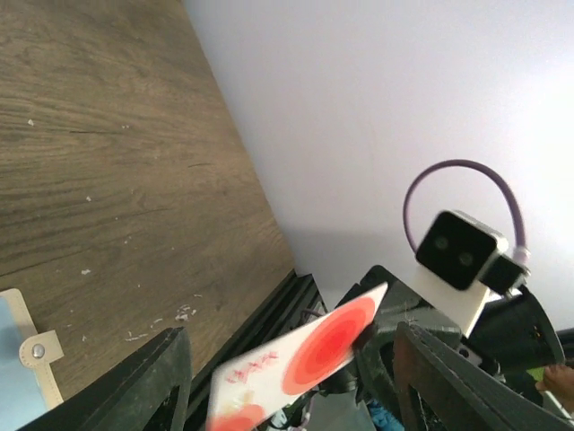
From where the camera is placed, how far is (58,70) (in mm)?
384

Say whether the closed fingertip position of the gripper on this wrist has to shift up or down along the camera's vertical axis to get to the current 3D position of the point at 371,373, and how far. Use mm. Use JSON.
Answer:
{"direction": "down", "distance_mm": 46}

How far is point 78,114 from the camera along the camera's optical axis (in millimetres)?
386

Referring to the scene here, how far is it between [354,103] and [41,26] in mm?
539

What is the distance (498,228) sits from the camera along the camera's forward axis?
695mm

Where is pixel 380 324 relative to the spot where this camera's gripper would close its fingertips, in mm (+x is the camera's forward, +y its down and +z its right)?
(77, 17, 44)

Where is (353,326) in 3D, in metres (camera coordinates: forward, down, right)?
(0.159, 0.049, 0.029)

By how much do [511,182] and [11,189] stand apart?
76.6 centimetres

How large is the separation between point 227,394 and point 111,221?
31.5 cm

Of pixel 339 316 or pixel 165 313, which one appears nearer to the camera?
pixel 339 316

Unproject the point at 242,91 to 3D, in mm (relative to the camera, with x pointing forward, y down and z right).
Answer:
(797, -289, -109)

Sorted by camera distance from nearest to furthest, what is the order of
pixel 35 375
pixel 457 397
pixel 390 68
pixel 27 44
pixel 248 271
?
1. pixel 457 397
2. pixel 35 375
3. pixel 27 44
4. pixel 248 271
5. pixel 390 68

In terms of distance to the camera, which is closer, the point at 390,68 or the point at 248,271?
the point at 248,271

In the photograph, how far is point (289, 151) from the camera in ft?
2.595

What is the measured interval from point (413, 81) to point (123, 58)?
522 mm

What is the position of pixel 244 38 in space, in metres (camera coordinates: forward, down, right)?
(0.778, -0.402, -0.103)

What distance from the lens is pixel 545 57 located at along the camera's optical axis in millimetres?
622

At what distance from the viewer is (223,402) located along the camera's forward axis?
0.383 feet

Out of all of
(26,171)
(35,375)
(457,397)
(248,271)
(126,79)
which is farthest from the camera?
(248,271)

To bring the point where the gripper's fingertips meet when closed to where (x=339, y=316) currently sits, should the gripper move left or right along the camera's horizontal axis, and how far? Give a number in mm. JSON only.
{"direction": "right", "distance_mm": 19}

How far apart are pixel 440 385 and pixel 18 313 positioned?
1.005 ft

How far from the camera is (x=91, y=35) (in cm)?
45.3

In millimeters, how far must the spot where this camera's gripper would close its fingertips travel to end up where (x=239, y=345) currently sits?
429

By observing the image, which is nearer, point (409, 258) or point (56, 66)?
point (56, 66)

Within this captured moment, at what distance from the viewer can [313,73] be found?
748mm

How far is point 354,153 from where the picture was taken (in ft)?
2.468

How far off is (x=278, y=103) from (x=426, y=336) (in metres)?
0.755
